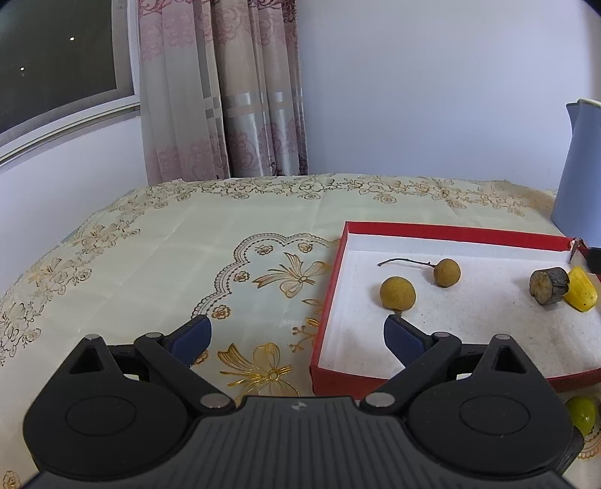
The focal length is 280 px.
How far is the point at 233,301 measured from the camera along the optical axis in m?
0.259

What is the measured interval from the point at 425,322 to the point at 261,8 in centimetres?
107.2

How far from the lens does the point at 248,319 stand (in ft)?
0.783

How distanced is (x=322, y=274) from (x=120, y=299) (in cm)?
22.7

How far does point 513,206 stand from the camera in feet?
1.270

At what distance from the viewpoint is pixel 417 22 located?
70.3 cm

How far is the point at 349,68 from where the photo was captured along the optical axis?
3.160 ft

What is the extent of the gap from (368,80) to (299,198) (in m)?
0.825

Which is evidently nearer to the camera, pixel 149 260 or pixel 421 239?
pixel 421 239

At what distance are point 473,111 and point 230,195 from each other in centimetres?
90.1

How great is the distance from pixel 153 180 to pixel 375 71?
914 millimetres

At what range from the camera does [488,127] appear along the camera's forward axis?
0.776 metres

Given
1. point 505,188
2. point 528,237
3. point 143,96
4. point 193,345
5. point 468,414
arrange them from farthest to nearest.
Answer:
point 143,96
point 505,188
point 528,237
point 193,345
point 468,414

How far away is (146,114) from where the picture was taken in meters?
0.714

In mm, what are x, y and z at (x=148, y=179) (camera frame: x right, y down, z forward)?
(-505, -238, 834)

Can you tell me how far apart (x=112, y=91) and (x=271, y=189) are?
0.697 meters

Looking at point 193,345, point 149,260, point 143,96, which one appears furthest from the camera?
point 143,96

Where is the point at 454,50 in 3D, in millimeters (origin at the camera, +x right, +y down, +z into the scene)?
(551, -702, 688)

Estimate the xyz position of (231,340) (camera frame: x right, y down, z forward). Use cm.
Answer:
(-5.5, 7.4, 21.8)

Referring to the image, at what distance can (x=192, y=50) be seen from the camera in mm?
608

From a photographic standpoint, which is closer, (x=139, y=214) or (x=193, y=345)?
(x=193, y=345)

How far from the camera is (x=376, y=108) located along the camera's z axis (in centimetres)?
99.4

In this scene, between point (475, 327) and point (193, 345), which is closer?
point (193, 345)
